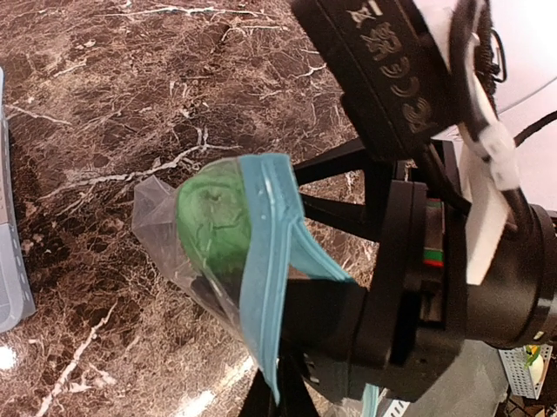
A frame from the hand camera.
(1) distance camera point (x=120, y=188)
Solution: 263 mm
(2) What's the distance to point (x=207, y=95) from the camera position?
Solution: 348 mm
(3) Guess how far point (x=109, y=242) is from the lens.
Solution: 243 mm
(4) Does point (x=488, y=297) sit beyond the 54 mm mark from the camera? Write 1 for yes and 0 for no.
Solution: 1
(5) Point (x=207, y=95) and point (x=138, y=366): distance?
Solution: 309 mm
